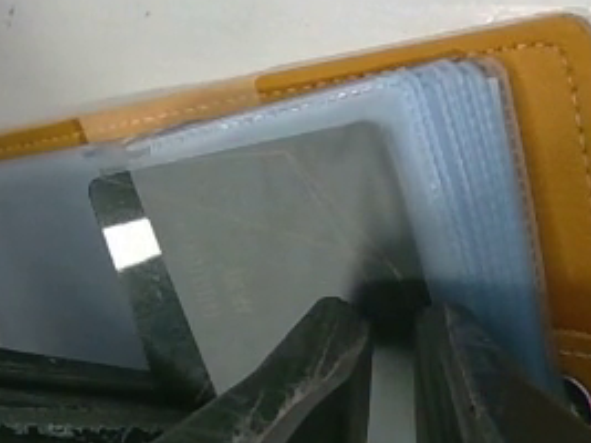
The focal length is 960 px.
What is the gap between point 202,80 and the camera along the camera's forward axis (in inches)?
6.81

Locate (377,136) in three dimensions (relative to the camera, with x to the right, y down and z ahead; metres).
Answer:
(0.013, -0.013, 0.146)

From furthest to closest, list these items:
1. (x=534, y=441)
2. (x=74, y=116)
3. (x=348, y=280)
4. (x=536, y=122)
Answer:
(x=74, y=116) > (x=348, y=280) > (x=536, y=122) > (x=534, y=441)

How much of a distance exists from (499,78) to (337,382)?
0.05m

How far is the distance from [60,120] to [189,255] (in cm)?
4.7

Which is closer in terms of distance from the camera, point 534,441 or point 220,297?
point 534,441

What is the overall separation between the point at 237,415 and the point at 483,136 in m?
0.06

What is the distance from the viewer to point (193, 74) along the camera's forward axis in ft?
0.57

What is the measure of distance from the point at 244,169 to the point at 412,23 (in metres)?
0.04

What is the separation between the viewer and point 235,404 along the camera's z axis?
100mm

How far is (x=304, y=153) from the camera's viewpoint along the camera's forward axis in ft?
0.51

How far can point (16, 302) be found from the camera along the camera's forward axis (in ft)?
0.71

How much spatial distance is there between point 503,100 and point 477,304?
32mm

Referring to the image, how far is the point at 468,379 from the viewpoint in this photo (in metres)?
0.10

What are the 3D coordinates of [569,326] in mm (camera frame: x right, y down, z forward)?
(42, 16, 141)

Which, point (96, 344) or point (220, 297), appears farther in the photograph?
point (96, 344)

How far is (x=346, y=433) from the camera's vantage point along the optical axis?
11.8 centimetres

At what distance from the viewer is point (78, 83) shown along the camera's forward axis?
0.630ft

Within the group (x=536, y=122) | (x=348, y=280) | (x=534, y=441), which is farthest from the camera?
(x=348, y=280)

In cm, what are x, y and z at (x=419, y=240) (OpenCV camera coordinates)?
(2.0, 0.3, 14.7)

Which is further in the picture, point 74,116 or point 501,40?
point 74,116

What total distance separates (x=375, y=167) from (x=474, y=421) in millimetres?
62

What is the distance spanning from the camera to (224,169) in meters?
0.16
